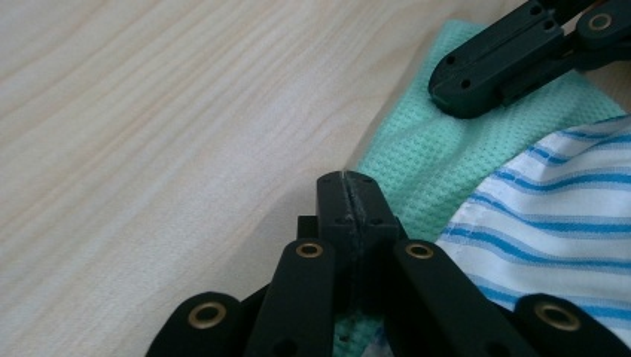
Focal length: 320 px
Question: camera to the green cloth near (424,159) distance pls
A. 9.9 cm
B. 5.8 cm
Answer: A. 9.9 cm

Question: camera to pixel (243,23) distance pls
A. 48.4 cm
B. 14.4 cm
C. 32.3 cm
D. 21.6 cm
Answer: B. 14.4 cm

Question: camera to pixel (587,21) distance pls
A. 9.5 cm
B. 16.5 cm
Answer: A. 9.5 cm

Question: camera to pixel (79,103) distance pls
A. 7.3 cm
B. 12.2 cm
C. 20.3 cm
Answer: B. 12.2 cm

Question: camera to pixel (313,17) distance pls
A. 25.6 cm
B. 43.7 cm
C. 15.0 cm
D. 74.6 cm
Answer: C. 15.0 cm

